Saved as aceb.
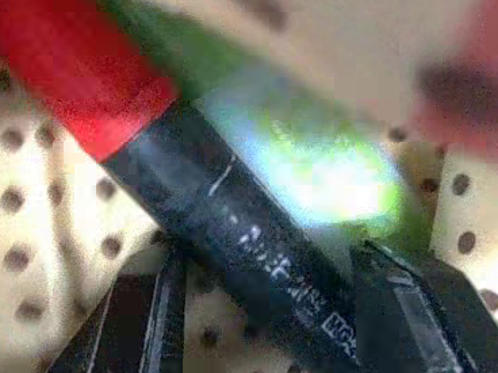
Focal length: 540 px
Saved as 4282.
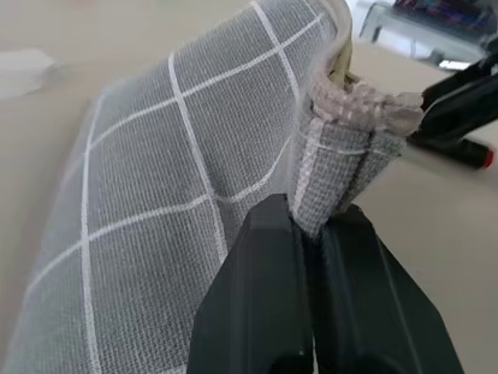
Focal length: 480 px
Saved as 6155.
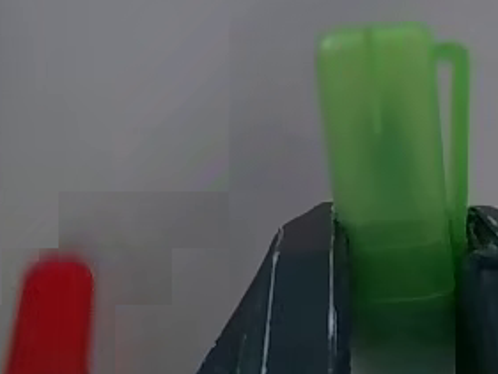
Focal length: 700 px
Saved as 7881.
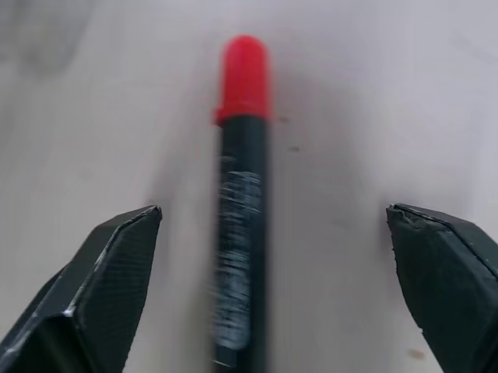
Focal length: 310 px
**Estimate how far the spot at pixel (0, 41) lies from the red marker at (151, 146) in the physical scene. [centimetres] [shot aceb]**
~2.9 cm

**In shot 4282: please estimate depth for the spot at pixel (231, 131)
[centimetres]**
Around 14.6 cm.

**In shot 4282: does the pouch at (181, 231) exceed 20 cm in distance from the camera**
no

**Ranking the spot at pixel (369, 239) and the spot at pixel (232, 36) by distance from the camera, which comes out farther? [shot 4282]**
The spot at pixel (232, 36) is the more distant one.

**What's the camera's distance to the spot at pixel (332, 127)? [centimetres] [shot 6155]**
About 8.3 cm.

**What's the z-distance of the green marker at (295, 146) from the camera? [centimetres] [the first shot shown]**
About 10.5 cm.

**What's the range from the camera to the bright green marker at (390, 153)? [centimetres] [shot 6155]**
Around 8.1 cm.

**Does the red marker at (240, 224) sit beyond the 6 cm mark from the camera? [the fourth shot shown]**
yes

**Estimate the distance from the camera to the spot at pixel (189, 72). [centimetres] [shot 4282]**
Looks like 17.3 cm.

